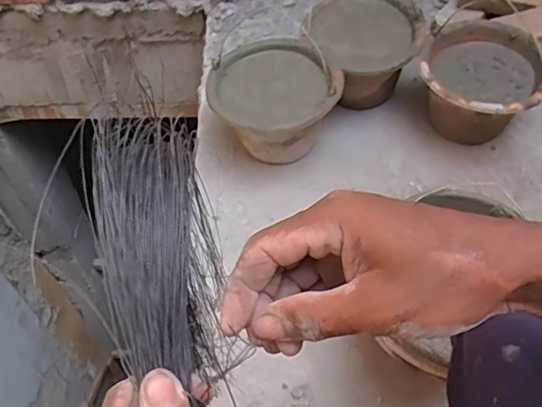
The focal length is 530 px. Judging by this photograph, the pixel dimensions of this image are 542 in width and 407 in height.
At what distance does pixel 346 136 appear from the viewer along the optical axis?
43.84 inches

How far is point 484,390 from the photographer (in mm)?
388

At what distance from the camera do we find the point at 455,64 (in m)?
1.056

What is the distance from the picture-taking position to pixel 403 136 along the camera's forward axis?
44.05 inches

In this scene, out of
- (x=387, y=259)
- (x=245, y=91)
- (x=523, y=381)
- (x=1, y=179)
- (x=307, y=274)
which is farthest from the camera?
(x=1, y=179)

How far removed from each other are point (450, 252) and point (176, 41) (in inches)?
56.46

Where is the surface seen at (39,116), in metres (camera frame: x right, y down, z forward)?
(-0.774, -0.290, 1.789)

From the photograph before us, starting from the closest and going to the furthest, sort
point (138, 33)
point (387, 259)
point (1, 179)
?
point (387, 259) < point (138, 33) < point (1, 179)

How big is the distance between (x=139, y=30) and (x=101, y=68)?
0.221m

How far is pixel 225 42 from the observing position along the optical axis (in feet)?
4.404

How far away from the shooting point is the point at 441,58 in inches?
41.45

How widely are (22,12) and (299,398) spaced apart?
1253 mm

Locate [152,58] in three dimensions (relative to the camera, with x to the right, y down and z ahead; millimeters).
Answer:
(-358, -435, 1604)

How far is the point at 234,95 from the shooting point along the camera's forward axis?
1016 millimetres

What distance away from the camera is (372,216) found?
245 millimetres

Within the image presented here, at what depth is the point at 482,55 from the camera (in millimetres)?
1068

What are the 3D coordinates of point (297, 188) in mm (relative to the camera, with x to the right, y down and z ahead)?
(53, -30, 1047)

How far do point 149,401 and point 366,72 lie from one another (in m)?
0.889

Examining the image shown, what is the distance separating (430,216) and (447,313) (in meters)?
0.044

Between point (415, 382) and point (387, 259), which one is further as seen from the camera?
point (415, 382)

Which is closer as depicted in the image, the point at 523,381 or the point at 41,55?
the point at 523,381

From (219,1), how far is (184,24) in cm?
13.1
